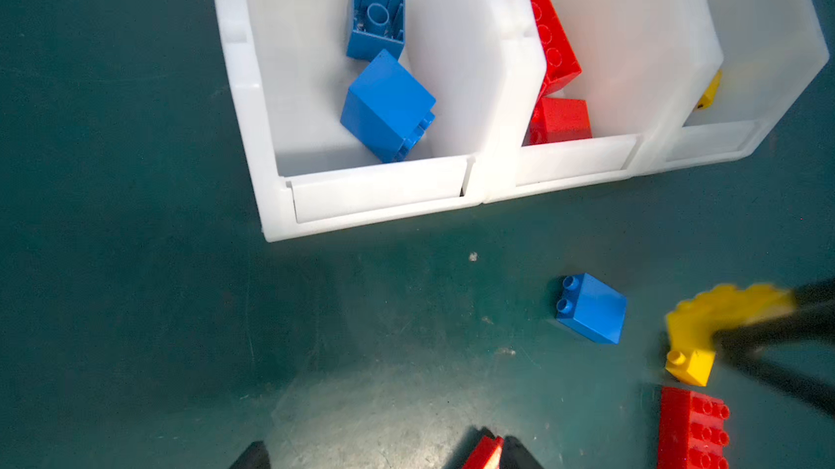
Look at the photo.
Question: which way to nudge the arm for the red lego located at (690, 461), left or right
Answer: Right

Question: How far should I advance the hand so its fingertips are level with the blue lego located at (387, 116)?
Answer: 12.3 cm

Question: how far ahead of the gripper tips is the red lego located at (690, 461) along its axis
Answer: 7.4 cm

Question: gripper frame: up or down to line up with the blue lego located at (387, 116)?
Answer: Up

